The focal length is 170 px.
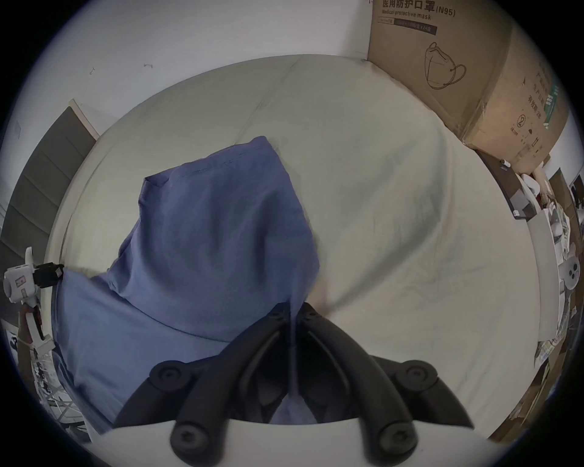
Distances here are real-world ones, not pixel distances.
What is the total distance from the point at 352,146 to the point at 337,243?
0.382 feet

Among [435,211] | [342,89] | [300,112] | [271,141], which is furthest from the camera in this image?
[342,89]

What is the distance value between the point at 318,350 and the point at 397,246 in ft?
0.331

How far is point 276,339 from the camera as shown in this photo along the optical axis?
71 mm

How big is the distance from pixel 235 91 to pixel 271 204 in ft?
0.984

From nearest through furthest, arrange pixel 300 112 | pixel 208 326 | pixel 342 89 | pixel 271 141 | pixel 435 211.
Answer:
pixel 208 326
pixel 435 211
pixel 271 141
pixel 300 112
pixel 342 89

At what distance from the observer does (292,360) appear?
0.080m

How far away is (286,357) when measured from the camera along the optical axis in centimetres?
7.8

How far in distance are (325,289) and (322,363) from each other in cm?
5.5

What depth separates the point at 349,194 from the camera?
0.142 m

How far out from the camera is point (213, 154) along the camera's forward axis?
0.561 ft

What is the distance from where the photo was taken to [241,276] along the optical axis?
0.394 feet

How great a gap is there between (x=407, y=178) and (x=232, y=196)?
0.574 ft

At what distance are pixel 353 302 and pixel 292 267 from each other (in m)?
0.050

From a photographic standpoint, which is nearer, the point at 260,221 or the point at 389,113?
the point at 260,221

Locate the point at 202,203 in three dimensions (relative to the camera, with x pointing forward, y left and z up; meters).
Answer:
(0.147, 0.084, 0.028)

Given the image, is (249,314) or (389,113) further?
(389,113)

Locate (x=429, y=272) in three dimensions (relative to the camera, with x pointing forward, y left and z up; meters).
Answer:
(0.111, -0.113, -0.032)

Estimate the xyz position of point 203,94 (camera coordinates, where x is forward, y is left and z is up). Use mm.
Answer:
(279, 204, 322)

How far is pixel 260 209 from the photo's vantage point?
5.44 inches

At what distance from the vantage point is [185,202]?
15.1 centimetres

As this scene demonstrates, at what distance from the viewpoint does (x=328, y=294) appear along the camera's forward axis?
0.112 meters

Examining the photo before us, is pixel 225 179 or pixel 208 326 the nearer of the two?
pixel 208 326
